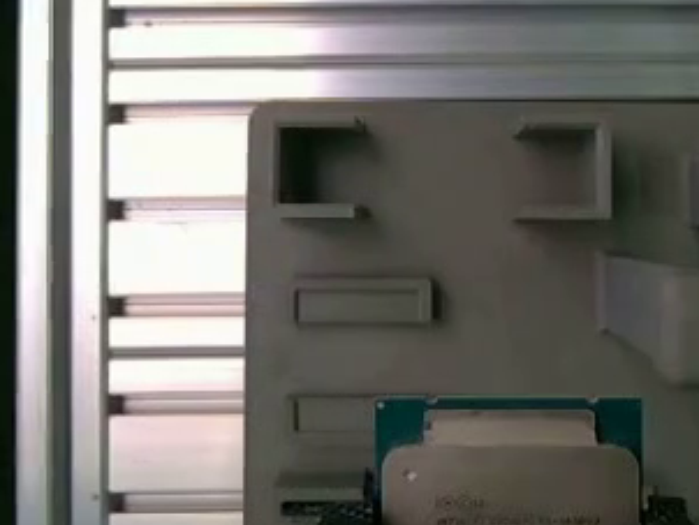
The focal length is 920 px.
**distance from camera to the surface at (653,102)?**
It's roughly 36.3 centimeters from the lens.

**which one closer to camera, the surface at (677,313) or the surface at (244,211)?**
The surface at (677,313) is the nearer one.

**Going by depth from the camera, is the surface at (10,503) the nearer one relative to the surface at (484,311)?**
no

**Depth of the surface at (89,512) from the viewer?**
The depth is 39.7 centimeters.

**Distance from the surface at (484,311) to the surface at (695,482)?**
Around 11.0 centimeters, point to point.

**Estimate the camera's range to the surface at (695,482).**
36.8 centimeters or so.

